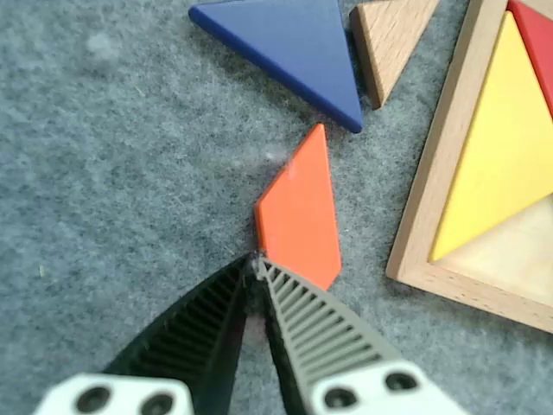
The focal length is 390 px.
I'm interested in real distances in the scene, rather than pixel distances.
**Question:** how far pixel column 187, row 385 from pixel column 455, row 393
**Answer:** 114 mm.

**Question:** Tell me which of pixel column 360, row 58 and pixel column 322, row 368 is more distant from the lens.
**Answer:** Pixel column 360, row 58.

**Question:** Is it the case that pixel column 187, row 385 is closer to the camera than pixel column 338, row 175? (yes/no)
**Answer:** Yes.

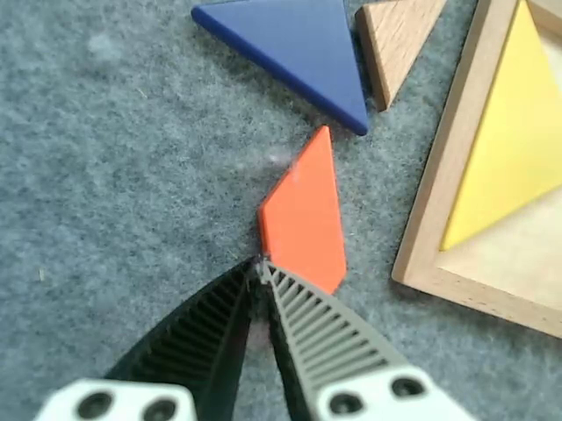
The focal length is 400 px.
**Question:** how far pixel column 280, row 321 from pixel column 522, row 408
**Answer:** 119 mm.

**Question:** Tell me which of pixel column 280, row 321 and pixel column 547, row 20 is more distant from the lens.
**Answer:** Pixel column 547, row 20.

